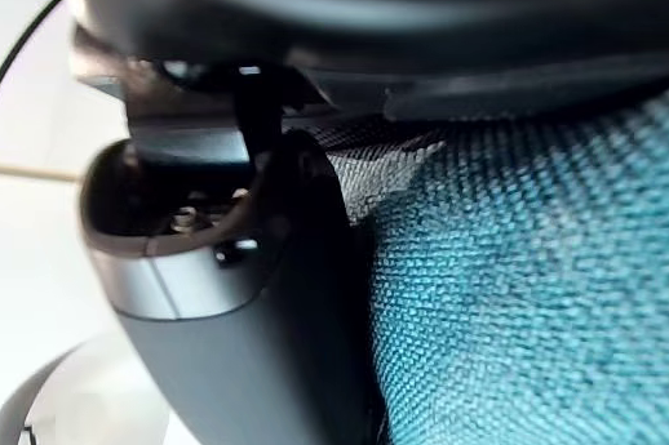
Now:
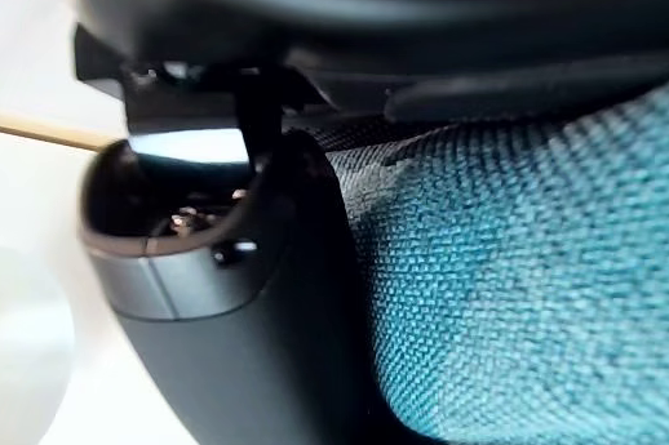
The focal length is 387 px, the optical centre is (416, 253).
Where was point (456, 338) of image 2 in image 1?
moved
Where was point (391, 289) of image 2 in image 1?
moved
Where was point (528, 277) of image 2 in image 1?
moved
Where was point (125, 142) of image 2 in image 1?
on the gripper
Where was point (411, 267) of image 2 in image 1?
moved
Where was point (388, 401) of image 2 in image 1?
on the gripper
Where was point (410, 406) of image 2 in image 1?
moved
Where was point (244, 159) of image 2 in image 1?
moved
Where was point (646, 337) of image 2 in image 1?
moved
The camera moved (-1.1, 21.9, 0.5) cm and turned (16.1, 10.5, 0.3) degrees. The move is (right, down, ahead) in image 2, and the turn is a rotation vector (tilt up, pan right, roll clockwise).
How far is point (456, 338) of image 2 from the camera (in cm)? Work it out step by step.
Same point in image 1: it moved, so can't triangulate
Depth ≈ 5.9 cm
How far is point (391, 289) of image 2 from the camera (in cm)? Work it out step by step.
Same point in image 1: it moved, so can't triangulate
Depth ≈ 6.4 cm
